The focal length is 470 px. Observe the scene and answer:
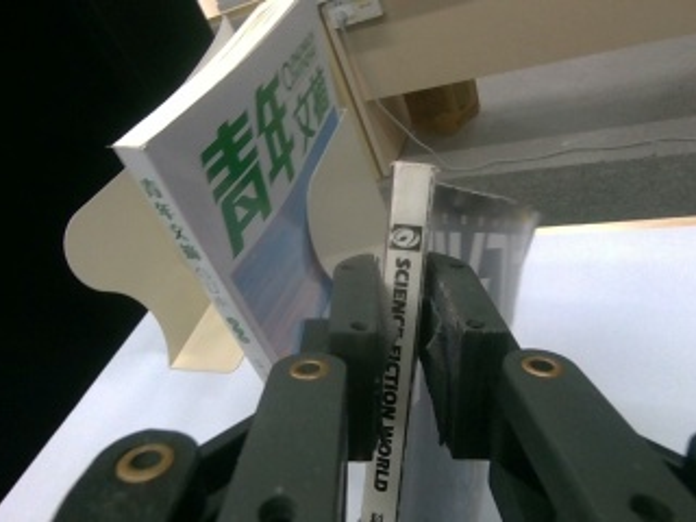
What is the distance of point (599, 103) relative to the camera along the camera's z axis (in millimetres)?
1758

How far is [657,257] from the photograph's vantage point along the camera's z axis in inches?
14.33

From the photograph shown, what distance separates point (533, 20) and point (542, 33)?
0.156ft

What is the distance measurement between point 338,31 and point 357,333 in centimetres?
163.4

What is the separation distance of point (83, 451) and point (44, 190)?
942 mm

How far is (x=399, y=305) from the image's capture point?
0.096 meters

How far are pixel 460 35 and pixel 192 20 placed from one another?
78.1 cm

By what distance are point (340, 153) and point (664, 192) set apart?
4.396 ft

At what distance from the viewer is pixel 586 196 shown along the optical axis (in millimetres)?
1416

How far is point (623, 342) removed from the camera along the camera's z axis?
12.72 inches

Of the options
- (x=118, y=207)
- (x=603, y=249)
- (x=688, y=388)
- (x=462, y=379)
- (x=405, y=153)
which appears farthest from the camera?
(x=405, y=153)

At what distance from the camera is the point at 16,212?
43.24 inches

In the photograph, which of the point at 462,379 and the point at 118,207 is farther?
the point at 118,207

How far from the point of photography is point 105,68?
1292 millimetres

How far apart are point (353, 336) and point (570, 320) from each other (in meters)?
0.322

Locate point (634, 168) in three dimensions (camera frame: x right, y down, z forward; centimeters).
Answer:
(88.1, -28.5, 143.3)

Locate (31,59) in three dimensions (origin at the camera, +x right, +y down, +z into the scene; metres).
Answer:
(-0.757, -0.482, 1.137)

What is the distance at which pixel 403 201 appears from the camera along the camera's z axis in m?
0.097

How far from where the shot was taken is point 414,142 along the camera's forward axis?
2.012 m

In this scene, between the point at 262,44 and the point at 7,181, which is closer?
the point at 262,44

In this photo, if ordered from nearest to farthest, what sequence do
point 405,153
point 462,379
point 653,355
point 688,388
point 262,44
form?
point 462,379 → point 262,44 → point 688,388 → point 653,355 → point 405,153

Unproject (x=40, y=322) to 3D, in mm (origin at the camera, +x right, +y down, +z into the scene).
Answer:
(-726, 147, 1121)

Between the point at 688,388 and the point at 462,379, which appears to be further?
the point at 688,388
